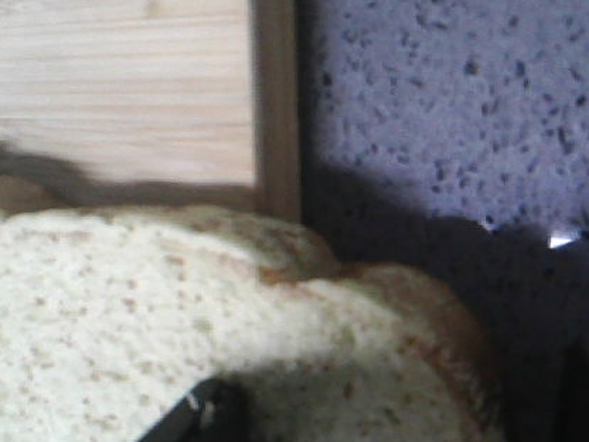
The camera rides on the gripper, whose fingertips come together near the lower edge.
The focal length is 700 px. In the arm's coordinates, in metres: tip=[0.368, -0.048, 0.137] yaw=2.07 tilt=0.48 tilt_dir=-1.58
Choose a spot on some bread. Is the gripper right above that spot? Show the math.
Bread: at (82, 316)
Going straight down, the gripper lands at: (400, 428)
Error right in the image ≈ -0.062 m
Error up in the image ≈ 0.017 m
Image right, in the arm's axes = (cos(yaw), sin(yaw)) = (cos(2.07), sin(2.07)) = (-0.479, 0.878)
Image up, in the arm's axes = (-sin(yaw), cos(yaw)) = (-0.878, -0.479)
Move = error right · image right + error up · image up = -0.062 · (-0.479, 0.878) + 0.017 · (-0.878, -0.479) = (0.015, -0.063) m
Target = tip + move = (0.368, -0.048) + (0.015, -0.063) = (0.383, -0.111) m
Length of the move = √(0.015² + (-0.063)²) = 0.065 m
Lined up (within 0.02 m)? 0.065 ≥ 0.02, so no
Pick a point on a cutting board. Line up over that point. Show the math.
Cutting board: at (113, 48)
Going straight down, the gripper lands at: (400, 428)
Error right in the image ≈ -0.063 m
Error up in the image ≈ 0.068 m
Image right, in the arm's axes = (cos(yaw), sin(yaw)) = (cos(2.07), sin(2.07)) = (-0.479, 0.878)
Image up, in the arm's axes = (-sin(yaw), cos(yaw)) = (-0.878, -0.479)
Move = error right · image right + error up · image up = -0.063 · (-0.479, 0.878) + 0.068 · (-0.878, -0.479) = (-0.030, -0.088) m
Target = tip + move = (0.368, -0.048) + (-0.030, -0.088) = (0.338, -0.136) m
Length of the move = √((-0.030)² + (-0.088)²) = 0.093 m
Lined up before moving (within 0.02 m)? 0.093 ≥ 0.02, so no
